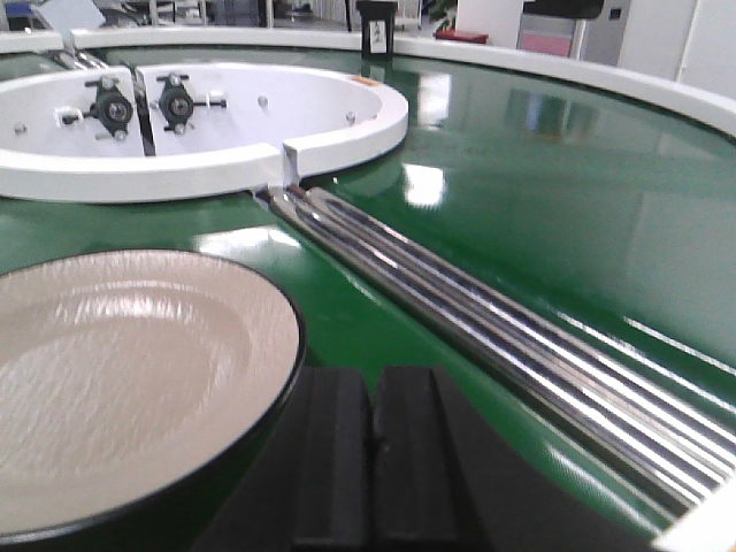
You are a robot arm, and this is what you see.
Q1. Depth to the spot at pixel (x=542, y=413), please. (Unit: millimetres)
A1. 337 millimetres

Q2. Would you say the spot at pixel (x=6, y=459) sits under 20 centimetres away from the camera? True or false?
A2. False

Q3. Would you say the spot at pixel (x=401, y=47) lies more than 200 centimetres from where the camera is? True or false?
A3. False

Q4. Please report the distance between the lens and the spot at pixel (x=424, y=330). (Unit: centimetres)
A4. 41.0 centimetres

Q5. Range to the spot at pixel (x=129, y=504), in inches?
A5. 8.9 inches

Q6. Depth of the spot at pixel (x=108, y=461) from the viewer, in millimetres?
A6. 269 millimetres

